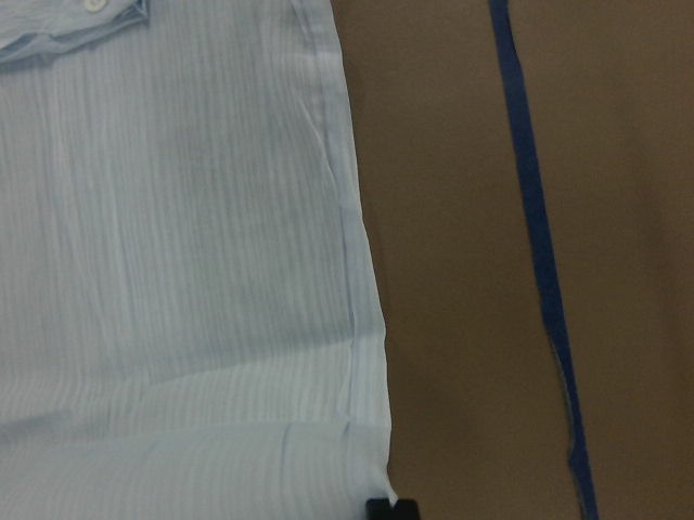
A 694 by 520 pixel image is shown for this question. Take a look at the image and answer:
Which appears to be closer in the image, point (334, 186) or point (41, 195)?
point (334, 186)

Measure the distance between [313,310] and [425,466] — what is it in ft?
0.302

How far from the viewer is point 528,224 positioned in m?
0.233

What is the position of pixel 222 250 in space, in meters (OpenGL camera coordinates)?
(-0.064, 0.004, -0.257)

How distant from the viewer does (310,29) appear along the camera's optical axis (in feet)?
0.813

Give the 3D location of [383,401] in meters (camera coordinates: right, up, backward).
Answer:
(0.017, -0.068, -0.238)

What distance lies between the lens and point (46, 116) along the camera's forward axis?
0.275m

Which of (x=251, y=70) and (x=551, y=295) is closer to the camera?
(x=551, y=295)

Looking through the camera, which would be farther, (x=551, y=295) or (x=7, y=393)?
(x=7, y=393)

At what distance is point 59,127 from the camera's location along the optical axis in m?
0.273

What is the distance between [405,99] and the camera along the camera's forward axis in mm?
243

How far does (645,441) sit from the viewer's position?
224 millimetres

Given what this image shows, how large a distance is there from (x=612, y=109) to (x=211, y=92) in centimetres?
19.3

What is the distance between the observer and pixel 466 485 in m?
0.237

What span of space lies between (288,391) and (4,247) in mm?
179

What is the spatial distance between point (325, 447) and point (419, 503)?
7.4cm

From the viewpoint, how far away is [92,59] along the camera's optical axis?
0.889 ft

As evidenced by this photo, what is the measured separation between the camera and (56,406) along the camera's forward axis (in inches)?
10.63

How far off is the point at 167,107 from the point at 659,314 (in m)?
0.259

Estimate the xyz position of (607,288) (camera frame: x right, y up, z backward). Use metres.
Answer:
(0.117, -0.014, -0.227)

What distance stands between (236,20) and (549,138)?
0.541 ft
